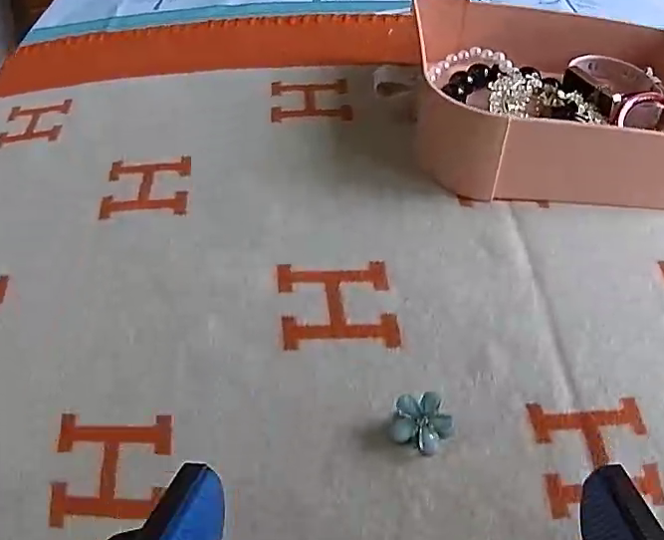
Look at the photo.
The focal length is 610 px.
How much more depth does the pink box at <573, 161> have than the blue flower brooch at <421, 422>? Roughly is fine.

The pink box at <573, 161> sits 3 in further back.

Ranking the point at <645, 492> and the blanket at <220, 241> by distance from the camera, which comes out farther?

The more distant is the blanket at <220, 241>.

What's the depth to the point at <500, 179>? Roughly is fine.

I'd estimate 11 in.

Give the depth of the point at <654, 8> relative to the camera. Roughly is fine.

Maybe 18 in.

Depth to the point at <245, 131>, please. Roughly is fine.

Around 13 in.

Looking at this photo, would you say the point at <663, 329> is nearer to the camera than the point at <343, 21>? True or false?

true

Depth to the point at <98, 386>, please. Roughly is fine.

Looks like 9 in.

